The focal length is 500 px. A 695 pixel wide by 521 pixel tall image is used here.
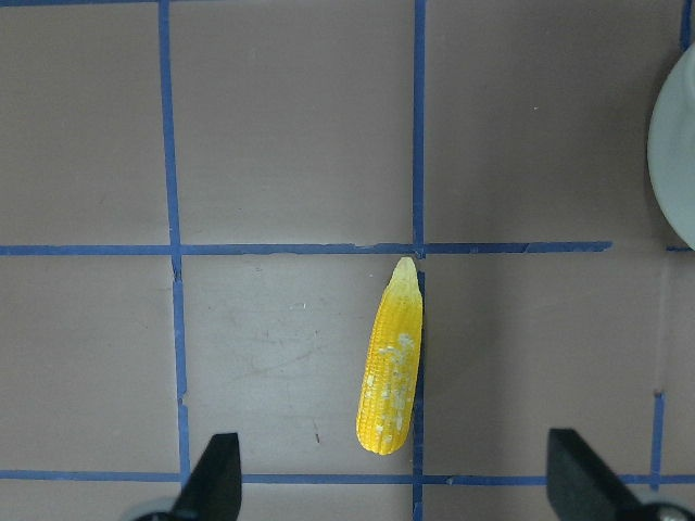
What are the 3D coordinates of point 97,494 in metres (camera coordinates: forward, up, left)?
(0.534, -0.247, 0.269)

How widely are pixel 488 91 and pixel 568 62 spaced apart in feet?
0.254

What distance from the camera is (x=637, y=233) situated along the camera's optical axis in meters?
0.483

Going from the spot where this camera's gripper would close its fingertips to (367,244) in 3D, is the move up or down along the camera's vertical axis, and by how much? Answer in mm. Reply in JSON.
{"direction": "up", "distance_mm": 75}

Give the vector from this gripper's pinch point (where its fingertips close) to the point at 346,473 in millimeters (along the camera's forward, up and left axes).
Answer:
(363, -162, 16)

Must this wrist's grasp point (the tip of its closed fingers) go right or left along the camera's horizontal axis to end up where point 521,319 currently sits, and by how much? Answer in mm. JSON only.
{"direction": "right", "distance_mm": 157}

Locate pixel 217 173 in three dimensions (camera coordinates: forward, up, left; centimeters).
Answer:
(48.8, 8.7, 12.9)

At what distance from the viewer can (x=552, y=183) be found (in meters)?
0.480

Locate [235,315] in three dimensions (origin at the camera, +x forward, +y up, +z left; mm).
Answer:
(506, -53, 116)

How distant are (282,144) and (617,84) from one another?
12.50 inches

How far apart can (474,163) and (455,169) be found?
0.72 inches

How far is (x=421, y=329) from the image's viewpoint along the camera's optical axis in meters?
0.475

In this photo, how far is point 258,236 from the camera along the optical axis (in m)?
0.495

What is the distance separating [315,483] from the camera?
0.525m

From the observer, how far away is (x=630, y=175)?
0.477 m

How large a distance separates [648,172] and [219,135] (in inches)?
16.10

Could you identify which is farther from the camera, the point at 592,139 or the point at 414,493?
the point at 414,493

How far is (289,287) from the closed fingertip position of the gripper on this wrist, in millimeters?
350

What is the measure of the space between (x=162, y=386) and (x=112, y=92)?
29.5cm

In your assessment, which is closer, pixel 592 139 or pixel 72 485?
pixel 592 139

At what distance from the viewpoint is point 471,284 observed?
1.624ft

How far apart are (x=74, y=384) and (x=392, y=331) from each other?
33.5cm

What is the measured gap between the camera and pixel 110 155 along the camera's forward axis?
489 millimetres

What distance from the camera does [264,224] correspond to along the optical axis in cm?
49.3

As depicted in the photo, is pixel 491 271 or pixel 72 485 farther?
pixel 72 485
